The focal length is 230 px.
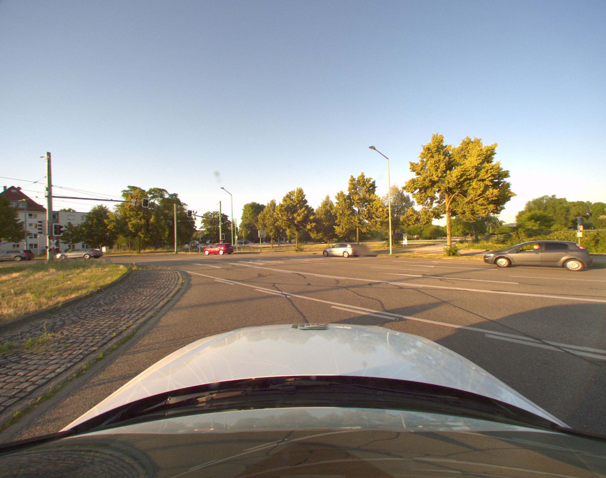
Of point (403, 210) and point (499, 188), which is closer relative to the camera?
point (499, 188)

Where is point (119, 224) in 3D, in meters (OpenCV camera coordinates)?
(-32.51, -2.32, 39.17)

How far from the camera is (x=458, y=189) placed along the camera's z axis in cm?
1733

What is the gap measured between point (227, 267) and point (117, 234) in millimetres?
48612

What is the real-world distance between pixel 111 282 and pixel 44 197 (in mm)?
17143

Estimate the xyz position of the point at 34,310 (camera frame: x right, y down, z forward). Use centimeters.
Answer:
(-556, 147, 462)

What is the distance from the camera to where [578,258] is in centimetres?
1066

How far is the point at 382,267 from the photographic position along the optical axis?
12827 millimetres

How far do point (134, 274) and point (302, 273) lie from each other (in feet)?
26.4

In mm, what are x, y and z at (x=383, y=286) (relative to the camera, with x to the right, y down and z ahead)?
(2481, 1584, 7373)

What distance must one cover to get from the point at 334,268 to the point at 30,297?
36.4ft

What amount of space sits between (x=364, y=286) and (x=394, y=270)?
450 cm

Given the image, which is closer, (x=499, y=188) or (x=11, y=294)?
(x=11, y=294)

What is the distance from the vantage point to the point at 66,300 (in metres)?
5.43

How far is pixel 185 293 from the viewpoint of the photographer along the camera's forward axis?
676cm

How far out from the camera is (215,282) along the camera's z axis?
867cm

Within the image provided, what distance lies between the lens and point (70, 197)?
61.5 feet

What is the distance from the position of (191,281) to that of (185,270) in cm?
481

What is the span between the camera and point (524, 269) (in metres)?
11.4

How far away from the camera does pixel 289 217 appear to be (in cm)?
3187

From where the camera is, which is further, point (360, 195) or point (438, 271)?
point (360, 195)

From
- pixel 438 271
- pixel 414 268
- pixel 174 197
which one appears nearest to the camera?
pixel 438 271

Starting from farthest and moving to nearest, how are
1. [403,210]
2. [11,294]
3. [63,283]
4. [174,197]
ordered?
1. [174,197]
2. [403,210]
3. [63,283]
4. [11,294]
